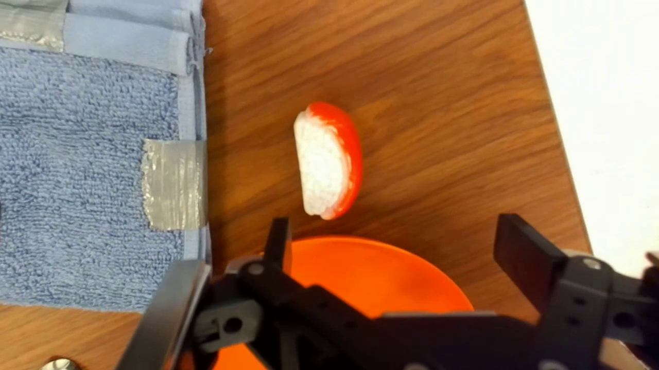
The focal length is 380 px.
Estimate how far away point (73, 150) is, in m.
0.186
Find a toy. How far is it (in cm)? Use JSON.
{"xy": [330, 162], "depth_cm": 17.7}
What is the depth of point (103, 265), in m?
0.202
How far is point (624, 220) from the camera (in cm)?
22.5
